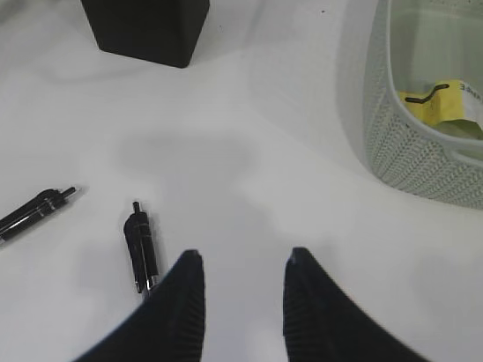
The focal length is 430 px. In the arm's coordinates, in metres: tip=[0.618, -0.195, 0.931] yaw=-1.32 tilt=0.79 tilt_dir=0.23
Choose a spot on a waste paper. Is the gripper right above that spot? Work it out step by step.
Waste paper: at (465, 104)
Where the gripper would land: (234, 303)
Offset right in the picture ≈ 0.159 m
Offset up in the picture ≈ 0.129 m
Picture right, in the arm's axes = (cos(yaw), sin(yaw)) = (cos(-1.32), sin(-1.32)) = (0.248, -0.969)
Picture up, in the arm's axes = (-sin(yaw), cos(yaw)) = (0.969, 0.248)
Move = offset right * picture right + offset up * picture up = 0.159 * (0.248, -0.969) + 0.129 * (0.969, 0.248) = (0.164, -0.122) m
Target = tip + move = (0.618, -0.195) + (0.164, -0.122) = (0.782, -0.317) m
Length of the move = sqrt(0.164^2 + (-0.122)^2) = 0.204 m
Lined up (within 0.02 m)? 0.204 >= 0.02, so no
